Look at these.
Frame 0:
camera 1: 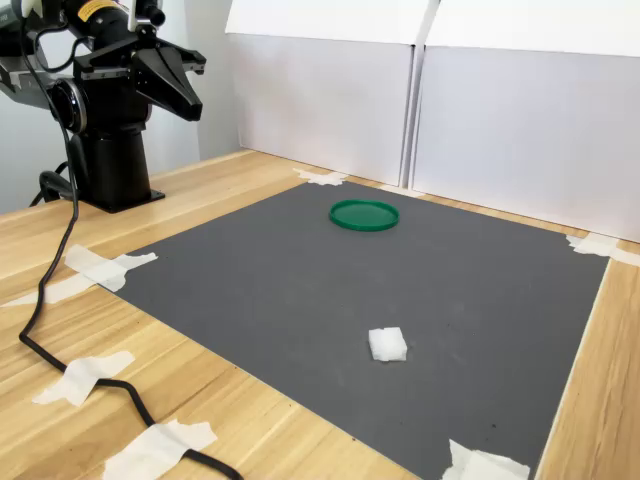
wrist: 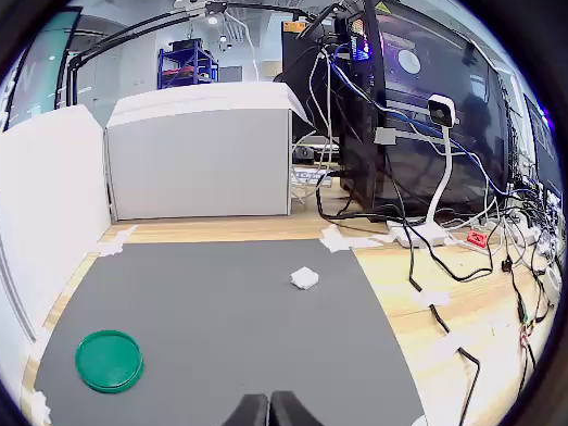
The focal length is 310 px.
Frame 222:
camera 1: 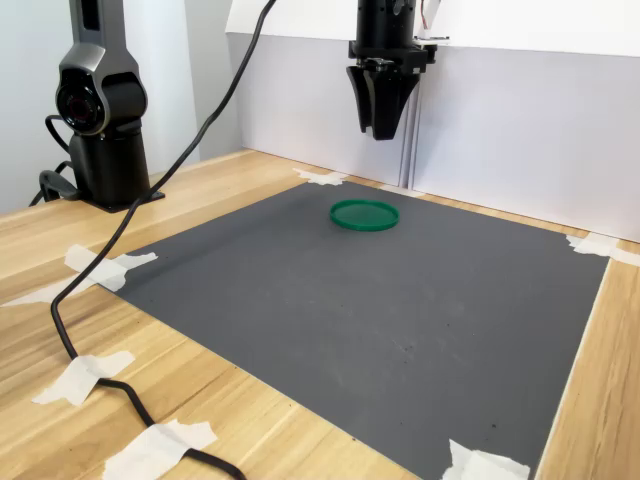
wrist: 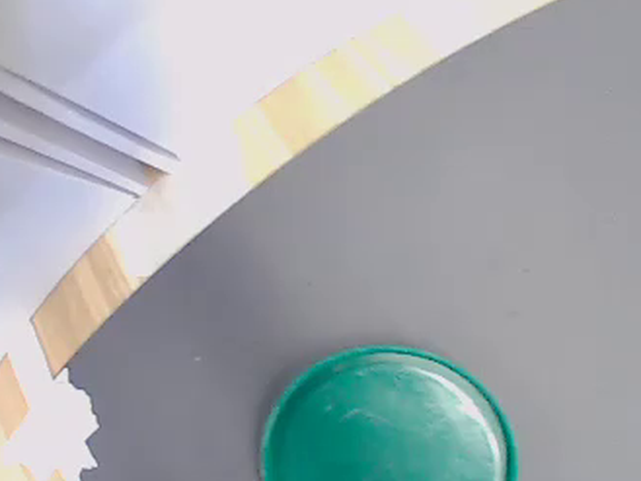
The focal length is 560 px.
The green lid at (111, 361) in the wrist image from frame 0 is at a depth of 21.6 centimetres.
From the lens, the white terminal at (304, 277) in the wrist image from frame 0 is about 36.9 centimetres away.
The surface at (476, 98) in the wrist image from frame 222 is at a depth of 18.6 centimetres.
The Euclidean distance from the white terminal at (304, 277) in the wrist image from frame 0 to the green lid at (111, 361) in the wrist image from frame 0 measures 25.2 centimetres.
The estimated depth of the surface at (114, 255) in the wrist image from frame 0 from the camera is 41.0 centimetres.
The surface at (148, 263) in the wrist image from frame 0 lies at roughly 39.7 centimetres from the camera.
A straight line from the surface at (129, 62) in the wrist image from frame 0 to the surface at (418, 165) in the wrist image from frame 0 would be 468.7 centimetres long.
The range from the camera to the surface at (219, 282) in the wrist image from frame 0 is 36.6 centimetres.
